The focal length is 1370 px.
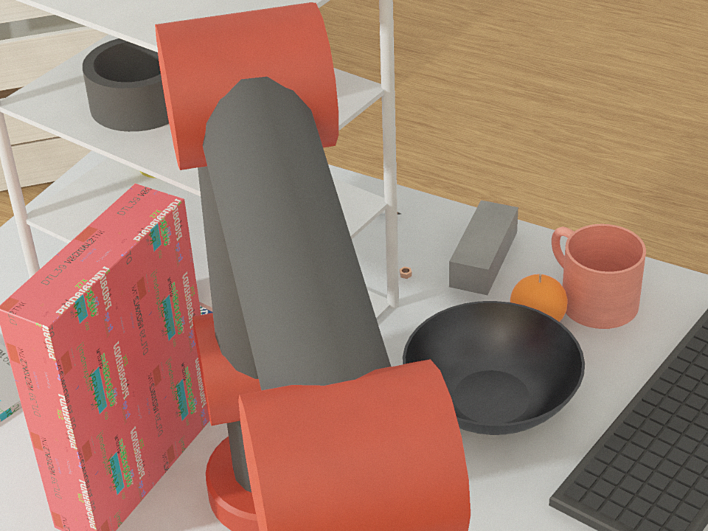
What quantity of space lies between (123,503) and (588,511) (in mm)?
432

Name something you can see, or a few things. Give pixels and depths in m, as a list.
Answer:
- bowl [500, 363]: 1.429 m
- mug [598, 288]: 1.440 m

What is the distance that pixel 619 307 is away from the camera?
4.782 feet

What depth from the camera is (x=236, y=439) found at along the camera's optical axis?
4.039ft

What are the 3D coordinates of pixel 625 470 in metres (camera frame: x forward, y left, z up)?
(1.295, -0.256, -0.194)

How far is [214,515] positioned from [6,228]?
53.9cm

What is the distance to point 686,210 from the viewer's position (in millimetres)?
2674

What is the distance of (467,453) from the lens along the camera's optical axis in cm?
134.1

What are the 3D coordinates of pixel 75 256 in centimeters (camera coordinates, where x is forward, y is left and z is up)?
(116.2, 23.6, 0.8)

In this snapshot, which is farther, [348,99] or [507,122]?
[507,122]

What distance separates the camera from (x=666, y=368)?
4.604 ft

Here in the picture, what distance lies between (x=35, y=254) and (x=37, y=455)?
30.0cm

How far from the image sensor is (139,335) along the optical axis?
121.9 cm

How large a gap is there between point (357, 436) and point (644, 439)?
0.696 meters

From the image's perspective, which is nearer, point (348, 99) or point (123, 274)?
point (123, 274)

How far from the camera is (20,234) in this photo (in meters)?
1.434

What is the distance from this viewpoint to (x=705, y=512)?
1.255 metres

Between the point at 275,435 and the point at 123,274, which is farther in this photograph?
the point at 123,274
